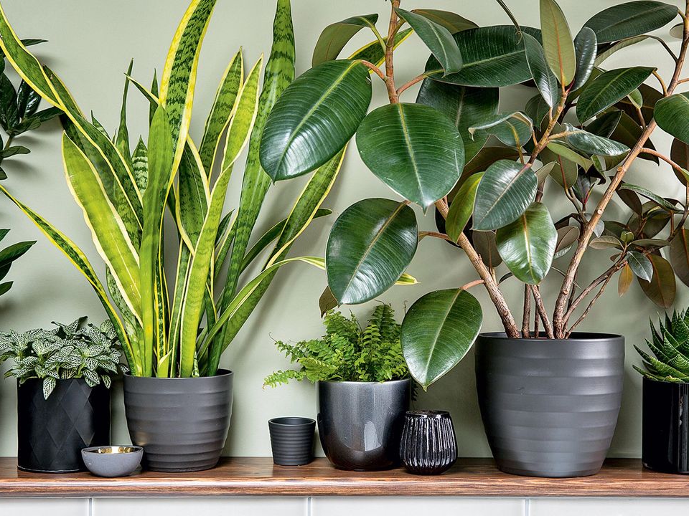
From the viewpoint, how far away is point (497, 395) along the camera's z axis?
1.18 meters

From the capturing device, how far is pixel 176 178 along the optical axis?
1361mm

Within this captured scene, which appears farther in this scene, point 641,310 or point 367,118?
point 641,310

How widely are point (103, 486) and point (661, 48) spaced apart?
4.54 feet

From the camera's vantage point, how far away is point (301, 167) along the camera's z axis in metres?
0.95

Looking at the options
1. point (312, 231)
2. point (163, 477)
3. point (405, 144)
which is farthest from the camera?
point (312, 231)

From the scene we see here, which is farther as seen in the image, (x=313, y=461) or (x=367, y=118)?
(x=313, y=461)

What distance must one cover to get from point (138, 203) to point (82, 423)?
0.41 meters

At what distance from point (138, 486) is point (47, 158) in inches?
28.0

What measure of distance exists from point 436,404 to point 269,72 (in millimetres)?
746

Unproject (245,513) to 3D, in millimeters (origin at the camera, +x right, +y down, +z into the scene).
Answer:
(-169, 440, 1188)

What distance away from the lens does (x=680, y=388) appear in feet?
3.94

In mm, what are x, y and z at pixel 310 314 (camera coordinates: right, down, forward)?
(-70, 117, 1425)

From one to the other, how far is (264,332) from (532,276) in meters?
0.62

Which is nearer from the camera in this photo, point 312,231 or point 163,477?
point 163,477

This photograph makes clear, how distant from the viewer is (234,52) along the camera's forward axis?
1455 mm

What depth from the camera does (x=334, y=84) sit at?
1.03m

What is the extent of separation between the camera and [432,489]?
1151mm

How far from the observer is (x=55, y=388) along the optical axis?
1.26 meters

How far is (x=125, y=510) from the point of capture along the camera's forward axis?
1.20 metres

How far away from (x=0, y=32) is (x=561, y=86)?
3.10ft

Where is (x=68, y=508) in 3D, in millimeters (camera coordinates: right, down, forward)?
(-470, 429, 1200)

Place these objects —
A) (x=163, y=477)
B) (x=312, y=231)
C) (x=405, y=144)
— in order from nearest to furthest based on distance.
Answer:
(x=405, y=144), (x=163, y=477), (x=312, y=231)
